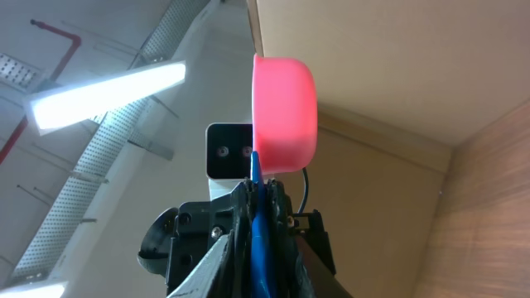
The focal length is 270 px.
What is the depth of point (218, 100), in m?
2.443
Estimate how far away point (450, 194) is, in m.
0.866
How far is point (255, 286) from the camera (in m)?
0.076
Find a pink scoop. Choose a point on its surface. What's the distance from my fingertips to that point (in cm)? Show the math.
Where the fingertips would meet: at (261, 247), depth ≈ 9.5 cm
Pink scoop: at (284, 93), depth ≈ 14.1 cm
Forward = object depth − fingertip depth = 14.1 − 9.5 = 4.6 cm
Right of the fingertips ≈ 1.2 cm
Down from the fingertips ≈ -6.4 cm
Total distance = √(forward² + right² + down²) = √(4.6² + 1.2² + (-6.4)²) = 8.0 cm
